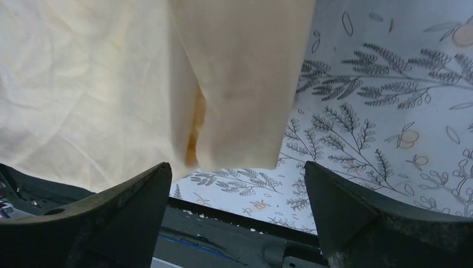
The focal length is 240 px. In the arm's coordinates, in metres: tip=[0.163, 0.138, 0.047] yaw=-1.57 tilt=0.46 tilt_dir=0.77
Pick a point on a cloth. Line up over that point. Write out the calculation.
Cloth: at (146, 82)
Going straight down, the gripper lands at: (239, 163)
Error right in the image ~ -0.090 m
Error up in the image ~ 0.031 m
Image right, in the arm's axes = (cos(yaw), sin(yaw)) = (cos(-1.57), sin(-1.57)) = (0.001, -1.000)
Image up, in the arm's axes = (-sin(yaw), cos(yaw)) = (1.000, 0.001)
Move = error right * image right + error up * image up = -0.090 * (0.001, -1.000) + 0.031 * (1.000, 0.001) = (0.031, 0.090) m
New position = tip + move = (0.163, 0.138) + (0.031, 0.090) = (0.194, 0.228) m
Distance to move = sqrt(0.031**2 + 0.090**2) = 0.095 m
Lined up already (within 0.02 m)? 0.095 >= 0.02, so no
